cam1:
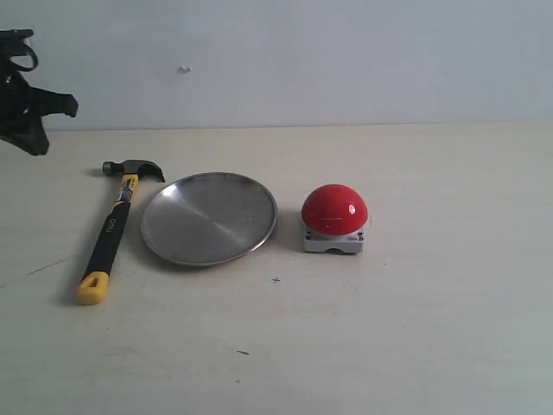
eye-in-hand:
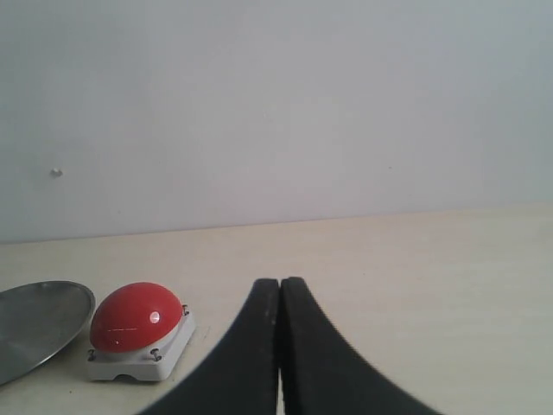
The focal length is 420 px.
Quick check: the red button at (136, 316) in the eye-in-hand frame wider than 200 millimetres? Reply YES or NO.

NO.

